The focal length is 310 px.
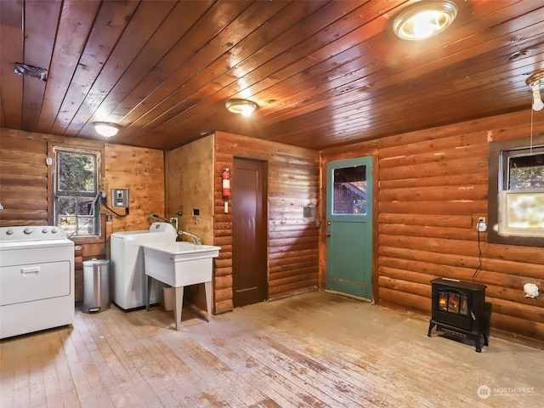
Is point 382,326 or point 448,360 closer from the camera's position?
point 448,360

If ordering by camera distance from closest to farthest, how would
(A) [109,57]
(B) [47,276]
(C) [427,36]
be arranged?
(C) [427,36] → (A) [109,57] → (B) [47,276]

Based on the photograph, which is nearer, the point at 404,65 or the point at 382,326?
the point at 404,65

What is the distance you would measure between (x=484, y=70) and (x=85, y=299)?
4.62m

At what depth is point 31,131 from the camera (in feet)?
12.5

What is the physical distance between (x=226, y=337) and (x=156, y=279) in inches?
46.3

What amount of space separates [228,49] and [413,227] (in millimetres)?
3099

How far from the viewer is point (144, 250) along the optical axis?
3936mm

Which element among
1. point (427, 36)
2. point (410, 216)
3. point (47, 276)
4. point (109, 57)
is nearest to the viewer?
point (427, 36)

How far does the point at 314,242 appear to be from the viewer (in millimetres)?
4910

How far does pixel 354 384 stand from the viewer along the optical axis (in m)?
2.25

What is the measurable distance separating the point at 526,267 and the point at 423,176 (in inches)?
53.7

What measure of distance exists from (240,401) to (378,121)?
116 inches

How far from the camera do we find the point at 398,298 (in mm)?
3965

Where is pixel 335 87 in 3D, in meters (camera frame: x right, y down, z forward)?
(0.50, -0.91, 2.41)

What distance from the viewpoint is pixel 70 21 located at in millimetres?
1569

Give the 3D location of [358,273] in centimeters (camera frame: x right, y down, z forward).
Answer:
(124, 100, 443)

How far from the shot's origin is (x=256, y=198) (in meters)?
4.28

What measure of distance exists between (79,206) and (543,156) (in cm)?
543

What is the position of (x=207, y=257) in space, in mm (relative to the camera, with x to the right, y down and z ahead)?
(-718, 595, 3445)

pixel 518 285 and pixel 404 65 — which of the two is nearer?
pixel 404 65

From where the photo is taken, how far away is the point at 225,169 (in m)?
3.83

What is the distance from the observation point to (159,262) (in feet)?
11.7
